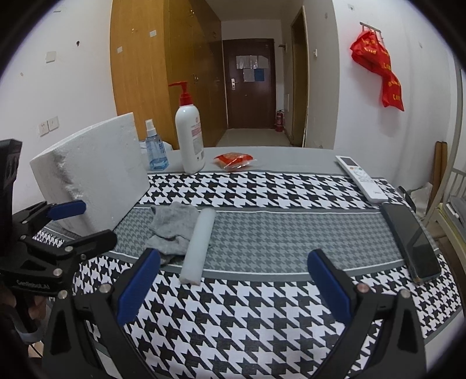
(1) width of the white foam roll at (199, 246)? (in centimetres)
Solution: I'd say 2.2 centimetres.
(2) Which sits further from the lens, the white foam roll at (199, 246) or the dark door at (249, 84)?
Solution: The farther one is the dark door.
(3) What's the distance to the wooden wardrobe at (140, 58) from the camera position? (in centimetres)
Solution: 97.4 centimetres, roughly.
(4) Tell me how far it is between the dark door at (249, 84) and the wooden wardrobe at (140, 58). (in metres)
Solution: About 2.671 metres, straight-line.
